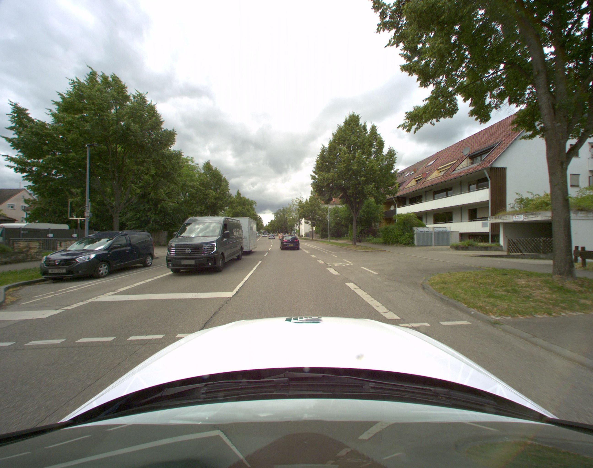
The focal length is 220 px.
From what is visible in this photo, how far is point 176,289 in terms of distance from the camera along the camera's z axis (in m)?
6.41

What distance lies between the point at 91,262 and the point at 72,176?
842 centimetres

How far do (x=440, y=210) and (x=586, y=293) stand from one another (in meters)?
25.1

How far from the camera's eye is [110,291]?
20.8ft

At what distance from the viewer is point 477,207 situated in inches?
871

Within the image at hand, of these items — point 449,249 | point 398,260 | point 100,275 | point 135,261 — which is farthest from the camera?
point 449,249

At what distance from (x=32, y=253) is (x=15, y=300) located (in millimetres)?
10087

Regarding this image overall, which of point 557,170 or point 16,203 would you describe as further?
point 16,203

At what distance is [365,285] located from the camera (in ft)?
20.9

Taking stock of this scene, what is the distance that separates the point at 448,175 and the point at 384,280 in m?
22.7

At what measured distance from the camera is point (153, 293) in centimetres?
606

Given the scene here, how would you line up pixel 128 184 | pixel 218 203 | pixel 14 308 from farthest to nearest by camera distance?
pixel 218 203, pixel 128 184, pixel 14 308

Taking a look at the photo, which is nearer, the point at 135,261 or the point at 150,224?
the point at 135,261

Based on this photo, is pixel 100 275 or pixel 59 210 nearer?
pixel 100 275

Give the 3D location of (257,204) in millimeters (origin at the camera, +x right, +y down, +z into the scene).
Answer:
(-15553, -10068, 79163)

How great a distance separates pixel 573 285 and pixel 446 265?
455 cm

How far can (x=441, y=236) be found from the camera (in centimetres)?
1922

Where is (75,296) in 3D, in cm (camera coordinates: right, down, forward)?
(-600, 167, 591)

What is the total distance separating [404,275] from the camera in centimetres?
774

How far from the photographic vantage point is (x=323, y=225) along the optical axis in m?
52.5

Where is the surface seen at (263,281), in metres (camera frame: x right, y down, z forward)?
(-1.21, 1.58, 7.29)

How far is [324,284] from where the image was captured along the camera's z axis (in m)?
6.72

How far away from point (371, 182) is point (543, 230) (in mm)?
13866
